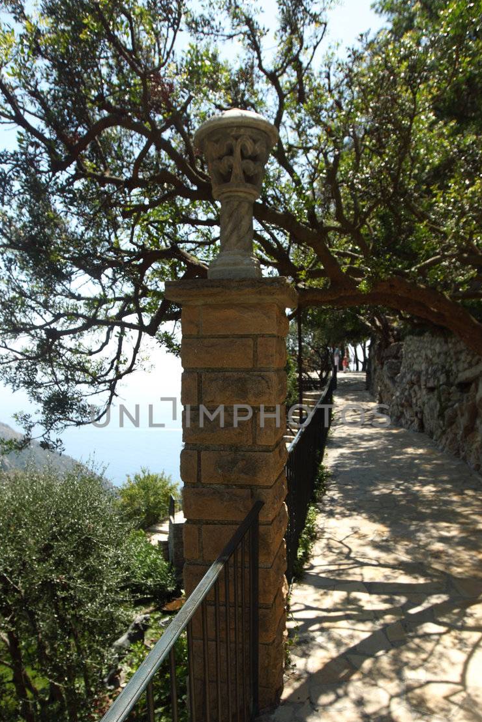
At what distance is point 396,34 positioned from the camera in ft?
26.5

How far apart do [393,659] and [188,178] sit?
5118 mm

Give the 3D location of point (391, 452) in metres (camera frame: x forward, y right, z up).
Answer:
(9.58, 2.75, -1.70)

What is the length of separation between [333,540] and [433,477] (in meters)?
2.92

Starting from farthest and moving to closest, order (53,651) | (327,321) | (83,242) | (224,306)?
(327,321), (83,242), (53,651), (224,306)

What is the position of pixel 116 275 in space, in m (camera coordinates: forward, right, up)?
(6.34, -1.47, 0.98)

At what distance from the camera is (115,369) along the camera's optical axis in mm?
7012

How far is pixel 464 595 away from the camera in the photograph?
3.95 m

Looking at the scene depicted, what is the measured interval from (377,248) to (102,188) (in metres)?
3.27

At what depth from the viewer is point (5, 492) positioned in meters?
5.77

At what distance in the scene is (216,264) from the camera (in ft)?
8.51

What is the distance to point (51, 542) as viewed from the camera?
534cm

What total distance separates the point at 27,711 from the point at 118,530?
201 cm

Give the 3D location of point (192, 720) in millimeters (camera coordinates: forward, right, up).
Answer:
(1554, -154, -1131)

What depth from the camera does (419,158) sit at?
568 centimetres

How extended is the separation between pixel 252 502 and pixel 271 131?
1.83 metres

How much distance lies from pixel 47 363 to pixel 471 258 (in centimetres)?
495

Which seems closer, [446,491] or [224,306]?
[224,306]

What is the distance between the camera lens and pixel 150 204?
229 inches

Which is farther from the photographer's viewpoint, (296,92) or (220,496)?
(296,92)

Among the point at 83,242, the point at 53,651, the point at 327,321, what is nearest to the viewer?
the point at 53,651

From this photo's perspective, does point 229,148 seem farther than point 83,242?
No

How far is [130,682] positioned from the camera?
109 centimetres
